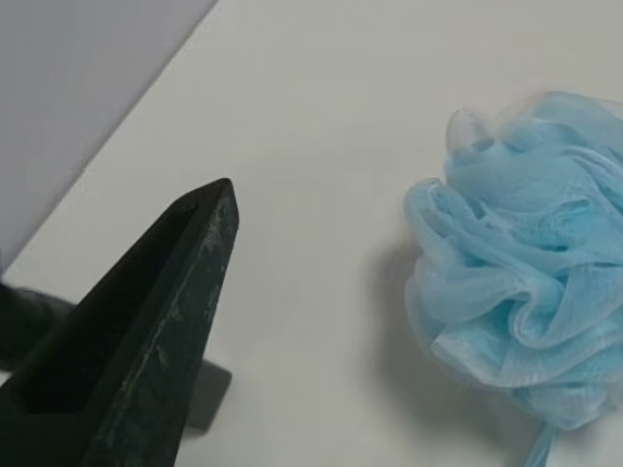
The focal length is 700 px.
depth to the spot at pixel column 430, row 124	0.415m
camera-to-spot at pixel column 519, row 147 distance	0.290m
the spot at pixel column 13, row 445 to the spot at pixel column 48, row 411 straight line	0.007m
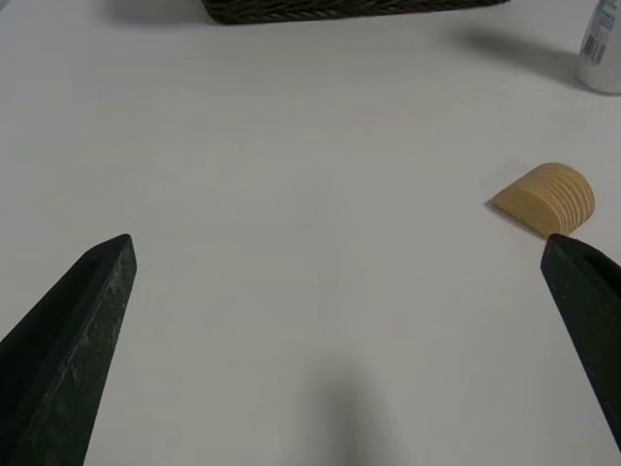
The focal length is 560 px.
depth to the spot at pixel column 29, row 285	0.242m
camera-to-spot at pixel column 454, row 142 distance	0.308m
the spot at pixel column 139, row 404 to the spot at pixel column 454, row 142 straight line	0.210m
